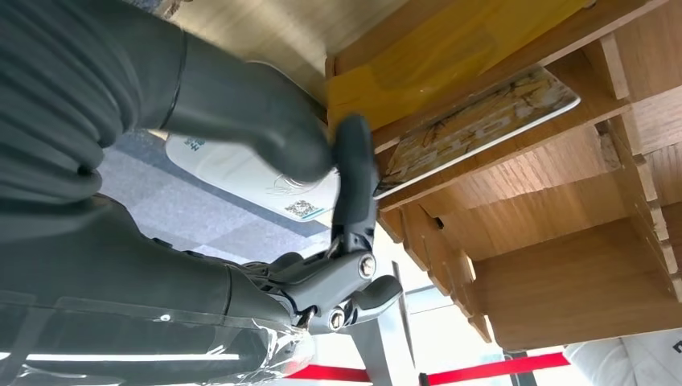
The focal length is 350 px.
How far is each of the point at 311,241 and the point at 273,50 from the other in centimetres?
204.0

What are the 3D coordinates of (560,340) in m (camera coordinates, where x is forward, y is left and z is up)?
(0.199, -0.128, -0.083)

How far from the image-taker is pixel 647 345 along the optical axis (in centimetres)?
67.2

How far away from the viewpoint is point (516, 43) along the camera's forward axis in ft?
0.382

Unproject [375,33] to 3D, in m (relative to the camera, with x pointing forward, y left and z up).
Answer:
(0.166, -0.017, 0.079)

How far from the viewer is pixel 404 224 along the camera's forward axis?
0.181 m

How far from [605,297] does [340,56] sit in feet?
0.648

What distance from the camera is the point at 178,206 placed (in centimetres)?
171.2

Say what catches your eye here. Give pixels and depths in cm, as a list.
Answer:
- patterned room key card (475, 129): 9.6 cm

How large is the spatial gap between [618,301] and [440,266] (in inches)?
3.84

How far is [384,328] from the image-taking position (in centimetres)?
126.3

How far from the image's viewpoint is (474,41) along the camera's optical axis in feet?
0.419

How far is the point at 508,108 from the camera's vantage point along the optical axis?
0.312 ft

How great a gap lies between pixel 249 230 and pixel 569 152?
193.8 centimetres

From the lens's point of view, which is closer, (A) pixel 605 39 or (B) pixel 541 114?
(B) pixel 541 114

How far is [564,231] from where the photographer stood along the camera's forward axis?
214mm

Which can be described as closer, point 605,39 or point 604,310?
point 605,39

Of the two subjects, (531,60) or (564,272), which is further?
(564,272)
